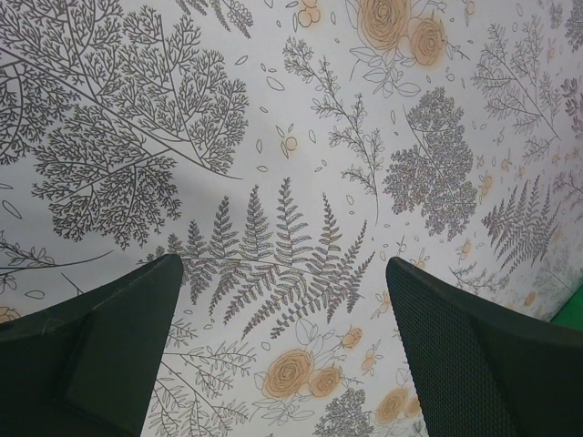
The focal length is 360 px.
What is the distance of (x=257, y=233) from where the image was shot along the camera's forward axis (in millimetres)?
202

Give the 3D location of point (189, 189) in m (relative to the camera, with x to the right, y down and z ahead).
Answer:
(-0.047, -0.016, 0.175)

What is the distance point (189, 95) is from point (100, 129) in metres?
0.041

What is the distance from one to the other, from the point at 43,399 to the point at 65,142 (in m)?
0.109

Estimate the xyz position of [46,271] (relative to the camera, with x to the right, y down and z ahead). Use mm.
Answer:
(-103, 22, 153)

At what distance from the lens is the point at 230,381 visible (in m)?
0.225

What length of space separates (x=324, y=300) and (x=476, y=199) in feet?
0.540

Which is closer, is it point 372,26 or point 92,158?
point 92,158

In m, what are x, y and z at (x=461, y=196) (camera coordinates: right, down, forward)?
(0.145, -0.021, 0.290)

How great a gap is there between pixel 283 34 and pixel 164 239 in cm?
11.7

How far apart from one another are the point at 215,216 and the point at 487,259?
28.4cm

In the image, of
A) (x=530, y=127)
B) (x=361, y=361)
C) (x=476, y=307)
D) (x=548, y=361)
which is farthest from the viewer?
(x=530, y=127)

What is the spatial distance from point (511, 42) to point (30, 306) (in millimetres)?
347

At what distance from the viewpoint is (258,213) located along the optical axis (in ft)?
0.651

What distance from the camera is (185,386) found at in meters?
0.209

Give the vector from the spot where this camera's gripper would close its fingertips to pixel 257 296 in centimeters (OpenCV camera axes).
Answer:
(-1.5, 2.7, 6.6)

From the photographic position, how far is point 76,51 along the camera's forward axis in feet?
0.446

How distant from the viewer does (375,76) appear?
8.30 inches

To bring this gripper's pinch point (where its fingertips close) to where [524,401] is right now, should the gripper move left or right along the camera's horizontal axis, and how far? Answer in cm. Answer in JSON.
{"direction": "right", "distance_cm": 4.5}

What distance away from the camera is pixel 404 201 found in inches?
10.10

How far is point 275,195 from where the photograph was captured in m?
0.200

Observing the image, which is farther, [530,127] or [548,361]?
[530,127]

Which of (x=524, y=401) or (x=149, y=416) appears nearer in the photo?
(x=524, y=401)

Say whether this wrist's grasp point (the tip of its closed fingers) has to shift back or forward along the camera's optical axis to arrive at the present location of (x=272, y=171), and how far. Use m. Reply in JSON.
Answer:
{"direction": "forward", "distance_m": 0.046}

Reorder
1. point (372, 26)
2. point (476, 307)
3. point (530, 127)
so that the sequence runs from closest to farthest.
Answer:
1. point (476, 307)
2. point (372, 26)
3. point (530, 127)

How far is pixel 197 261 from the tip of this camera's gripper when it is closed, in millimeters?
60

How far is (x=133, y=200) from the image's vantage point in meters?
0.163
